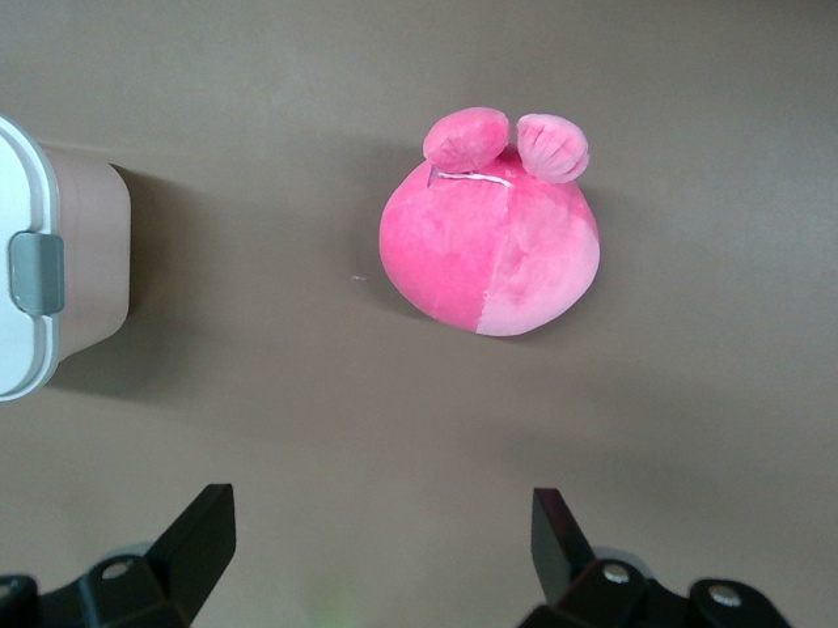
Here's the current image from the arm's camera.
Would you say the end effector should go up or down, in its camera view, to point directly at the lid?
Up
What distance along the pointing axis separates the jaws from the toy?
Around 0.222 meters
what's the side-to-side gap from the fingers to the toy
Right by 0.063 meters
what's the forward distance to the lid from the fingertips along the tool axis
Around 0.231 meters
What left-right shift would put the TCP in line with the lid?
Left by 0.284 meters
